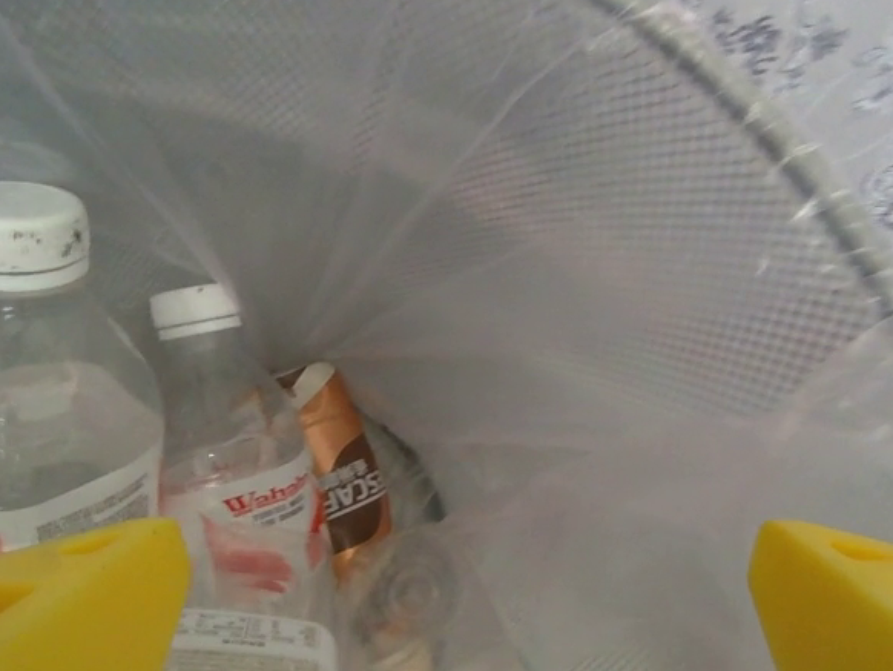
Prompt: Distance from the jaw tips to the bin at (697,235) along the approach axis, in centimeters?
Response: roughly 9.2 centimeters

Prompt: Do I correct left or right to get aligned with the bin at (697,235)?
Response: right

Prompt: My hand camera: how far up or down to the bin at (697,235) from my aim, in centimeters?
Response: up by 2.3 centimeters

